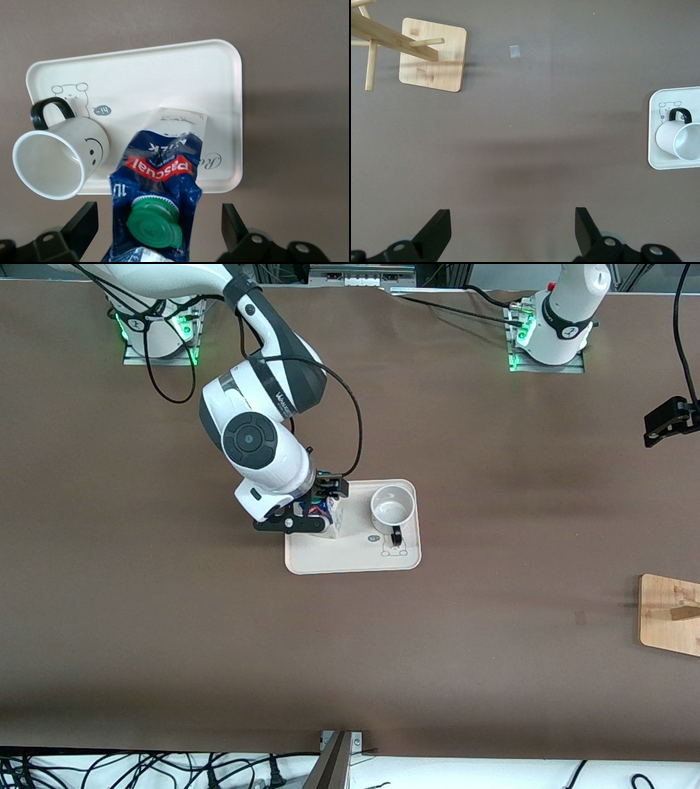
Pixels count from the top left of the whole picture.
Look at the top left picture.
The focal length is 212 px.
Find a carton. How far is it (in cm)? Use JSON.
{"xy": [158, 175], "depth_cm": 14.9}
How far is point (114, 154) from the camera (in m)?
0.34
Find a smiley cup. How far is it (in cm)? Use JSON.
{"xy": [60, 158], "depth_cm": 32.6}
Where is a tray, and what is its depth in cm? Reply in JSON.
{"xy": [163, 71], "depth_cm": 28.6}
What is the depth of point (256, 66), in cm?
27.2
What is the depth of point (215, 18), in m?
0.26
